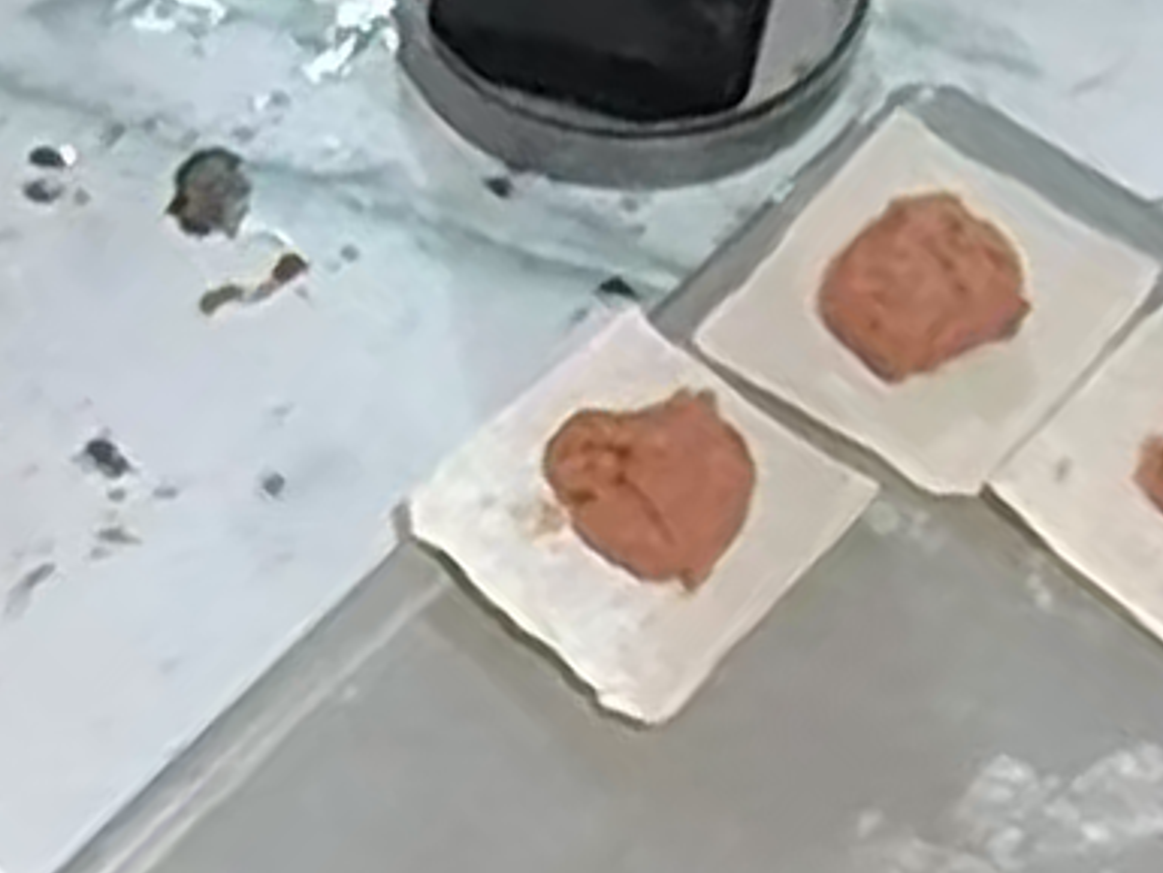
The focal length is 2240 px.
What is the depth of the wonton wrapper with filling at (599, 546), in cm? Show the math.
Edge pixels: (515, 399), (764, 621)
Actual size ≈ 7.0 cm
Apparent size = sqrt((764 - 515)^2 + (621 - 399)^2) = 334 px
Distance = focal length * actual size / apparent size = 2240 * 7.0 / 334 = 46.9 cm
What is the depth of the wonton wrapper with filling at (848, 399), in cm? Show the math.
Edge pixels: (785, 227), (1065, 396)
Actual size ≈ 7.3 cm
Apparent size = sqrt((1065 - 785)^2 + (396 - 227)^2) = 327 px
Distance = focal length * actual size / apparent size = 2240 * 7.3 / 327 = 50.0 cm
